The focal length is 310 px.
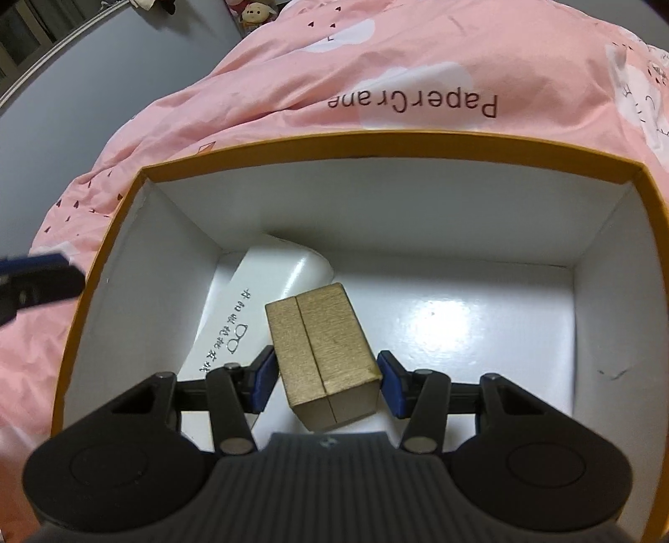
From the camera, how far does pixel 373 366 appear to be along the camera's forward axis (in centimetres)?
12.7

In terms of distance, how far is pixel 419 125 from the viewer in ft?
0.914

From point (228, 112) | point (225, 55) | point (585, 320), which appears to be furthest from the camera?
point (225, 55)

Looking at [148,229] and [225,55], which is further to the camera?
[225,55]

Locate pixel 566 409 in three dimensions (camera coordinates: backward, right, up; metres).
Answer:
(-0.149, 0.155, -0.084)

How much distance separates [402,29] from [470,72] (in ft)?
0.443

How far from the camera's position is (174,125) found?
33.9cm

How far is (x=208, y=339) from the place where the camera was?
0.697 feet

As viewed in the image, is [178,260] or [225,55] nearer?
[178,260]

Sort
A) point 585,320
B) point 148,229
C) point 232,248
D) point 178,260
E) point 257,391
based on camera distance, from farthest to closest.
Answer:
point 232,248
point 178,260
point 148,229
point 585,320
point 257,391

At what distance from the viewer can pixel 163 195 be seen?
198mm

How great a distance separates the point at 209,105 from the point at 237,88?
0.041 m

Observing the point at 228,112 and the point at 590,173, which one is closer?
the point at 590,173

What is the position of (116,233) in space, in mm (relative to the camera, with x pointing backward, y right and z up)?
(-165, -136, 30)

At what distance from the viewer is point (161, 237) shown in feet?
0.666

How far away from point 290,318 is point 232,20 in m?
2.100

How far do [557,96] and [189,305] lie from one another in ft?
1.257

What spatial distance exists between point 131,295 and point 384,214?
6.80 inches

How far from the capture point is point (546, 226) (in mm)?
151

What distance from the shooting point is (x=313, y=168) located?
0.156 m

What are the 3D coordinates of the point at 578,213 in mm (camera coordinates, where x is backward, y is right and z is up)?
(-130, 138, 38)

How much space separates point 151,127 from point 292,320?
43.3 centimetres

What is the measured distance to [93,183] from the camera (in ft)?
1.262
